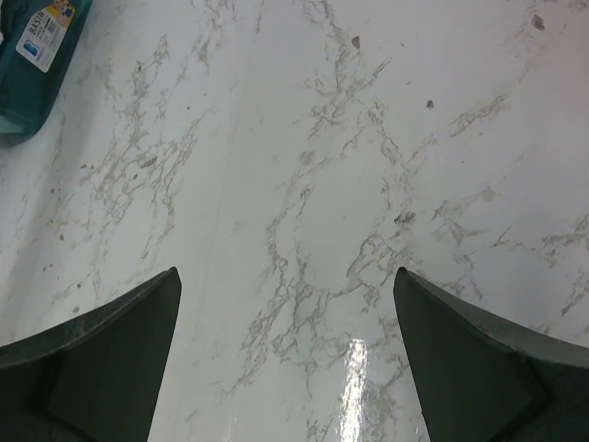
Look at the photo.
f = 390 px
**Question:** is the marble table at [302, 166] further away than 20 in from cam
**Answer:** no

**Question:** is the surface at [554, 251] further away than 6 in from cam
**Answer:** yes

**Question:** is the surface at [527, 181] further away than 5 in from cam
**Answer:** yes

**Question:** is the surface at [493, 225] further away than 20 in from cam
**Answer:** no

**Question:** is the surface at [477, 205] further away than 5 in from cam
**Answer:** yes

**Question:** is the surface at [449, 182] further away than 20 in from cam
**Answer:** no

